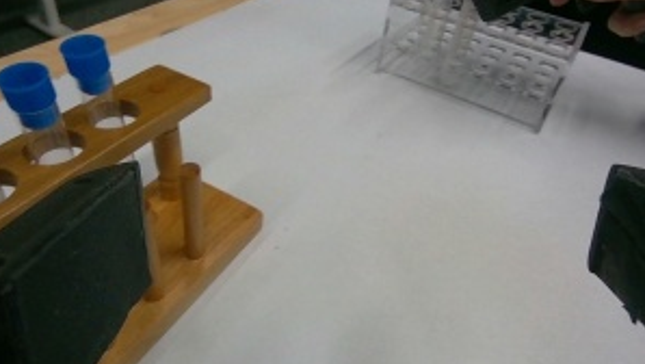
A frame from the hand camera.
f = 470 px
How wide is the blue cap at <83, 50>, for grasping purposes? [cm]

roughly 1.5 centimetres

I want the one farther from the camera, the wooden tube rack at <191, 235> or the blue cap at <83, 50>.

the wooden tube rack

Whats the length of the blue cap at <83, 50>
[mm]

roughly 22 millimetres

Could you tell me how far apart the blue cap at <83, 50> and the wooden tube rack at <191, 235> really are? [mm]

roughly 96 millimetres

